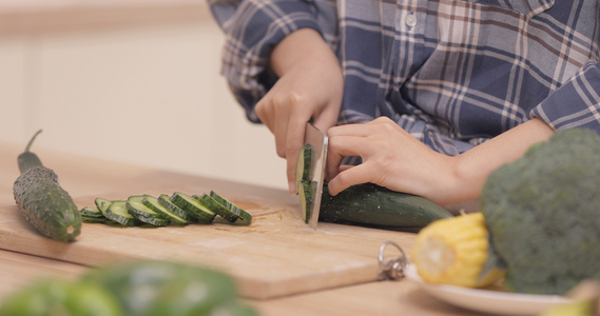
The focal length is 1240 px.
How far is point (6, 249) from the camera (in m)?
1.272
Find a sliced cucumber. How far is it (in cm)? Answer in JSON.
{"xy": [226, 209], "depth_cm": 132.9}
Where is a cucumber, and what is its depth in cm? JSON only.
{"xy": [379, 208], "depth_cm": 133.9}
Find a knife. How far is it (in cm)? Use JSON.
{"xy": [312, 173], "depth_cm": 135.9}
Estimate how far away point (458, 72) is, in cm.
146.0
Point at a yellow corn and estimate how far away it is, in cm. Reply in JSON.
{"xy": [455, 252], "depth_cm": 101.6}
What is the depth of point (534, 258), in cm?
100.5
